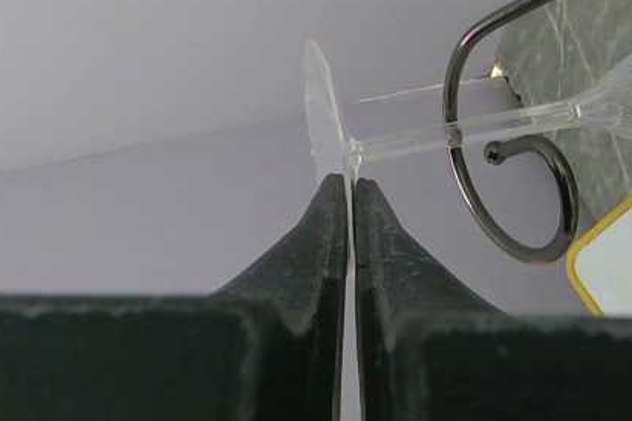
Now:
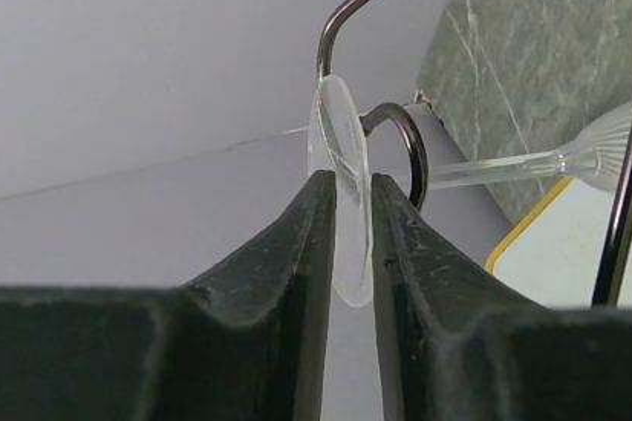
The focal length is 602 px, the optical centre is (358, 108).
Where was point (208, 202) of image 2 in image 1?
[282, 169]
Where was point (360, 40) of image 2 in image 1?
[441, 11]
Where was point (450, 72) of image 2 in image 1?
[533, 47]
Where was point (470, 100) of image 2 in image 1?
[553, 77]
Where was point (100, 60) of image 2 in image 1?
[183, 26]
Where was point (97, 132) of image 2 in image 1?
[177, 95]
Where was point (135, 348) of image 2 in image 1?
on the gripper
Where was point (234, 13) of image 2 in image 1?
out of view
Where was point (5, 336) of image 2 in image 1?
on the gripper
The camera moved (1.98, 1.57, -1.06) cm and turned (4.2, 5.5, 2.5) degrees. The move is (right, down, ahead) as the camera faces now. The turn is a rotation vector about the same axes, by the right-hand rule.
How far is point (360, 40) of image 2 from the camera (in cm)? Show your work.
Same point in image 1: (441, 11)
Lens distortion: small
Without the rotation = (441, 11) rotated by (-4.2, -5.5, -2.5) degrees = (379, 54)
Disparity in x = 379 − 360 = 19 px
Pixels from centre = 379 − 358 = 21 px
Depth = (focal length × move right − pixels from centre × move ahead) ÷ disparity = (602 × 1.98 − 21 × (-1.06)) ÷ 19 = (1191.96 − (-22.26)) ÷ 19 = 1214.22 ÷ 19 = 63.9 cm
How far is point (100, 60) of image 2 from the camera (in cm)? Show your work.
Same point in image 1: (183, 26)
Lens distortion: small
Without the rotation = (183, 26) rotated by (-4.2, -5.5, -2.5) degrees = (117, 78)
Disparity in y = 78 − 60 = 18 px
Pixels from centre = 78 − 108 = -30 px
Depth = (focal length × move down − pixels from centre × move ahead) ÷ disparity = (602 × 1.57 − (-30) × (-1.06)) ÷ 18 = (945.14 − 31.8) ÷ 18 = 913.34 ÷ 18 = 50.7 cm
